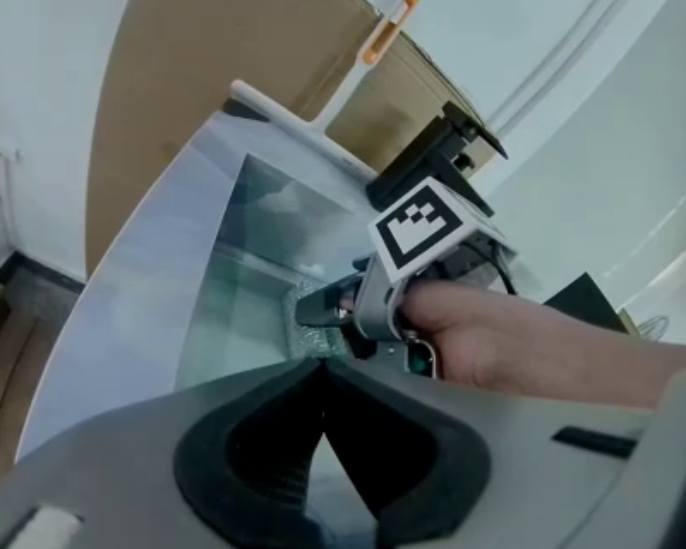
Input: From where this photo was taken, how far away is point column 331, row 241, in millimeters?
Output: 335 millimeters.
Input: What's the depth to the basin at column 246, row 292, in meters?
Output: 0.293 meters.
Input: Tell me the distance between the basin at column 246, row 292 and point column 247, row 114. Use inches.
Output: 8.9 inches.
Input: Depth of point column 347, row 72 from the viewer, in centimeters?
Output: 28.6 centimeters.
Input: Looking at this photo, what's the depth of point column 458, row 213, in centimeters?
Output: 15.9 centimeters.
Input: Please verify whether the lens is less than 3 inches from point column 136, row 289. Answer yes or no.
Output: No.
